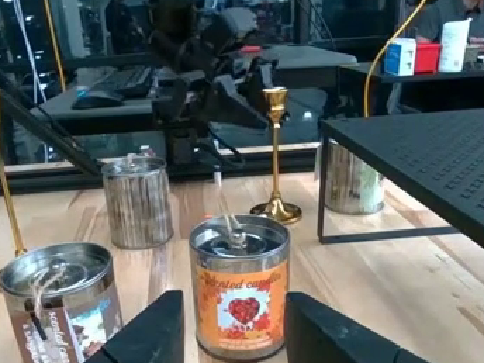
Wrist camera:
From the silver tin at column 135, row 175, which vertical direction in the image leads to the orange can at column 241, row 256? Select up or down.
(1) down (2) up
1
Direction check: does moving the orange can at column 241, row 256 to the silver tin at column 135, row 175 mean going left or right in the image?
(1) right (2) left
2
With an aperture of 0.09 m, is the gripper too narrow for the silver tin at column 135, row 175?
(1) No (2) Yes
1
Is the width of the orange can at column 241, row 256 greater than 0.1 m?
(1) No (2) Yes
1
